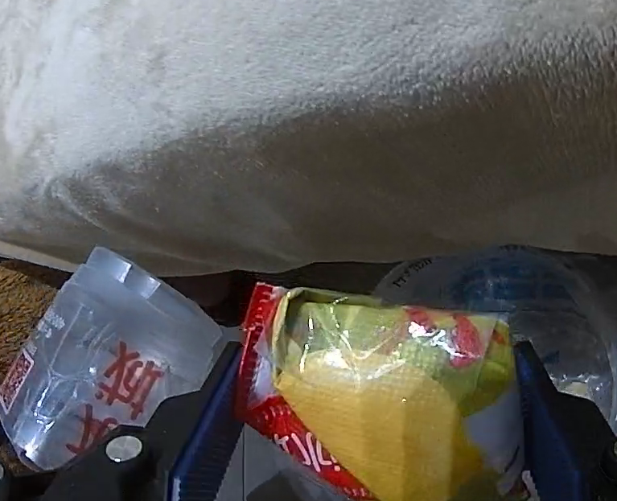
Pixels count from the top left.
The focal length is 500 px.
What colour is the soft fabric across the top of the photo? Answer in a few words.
Cream or beige.
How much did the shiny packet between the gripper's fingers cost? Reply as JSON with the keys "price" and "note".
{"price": null, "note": "The photo doesn't show what the packet cost, so I can't tell."}
How far is the surface at column 178, row 195 from where the picture was taken? Roughly is fine.
184mm
60mm: is the snack bag at column 381, row 415 farther than that from the camera? True or false?
true
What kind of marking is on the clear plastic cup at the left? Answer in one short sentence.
It has large red characters printed on its side.
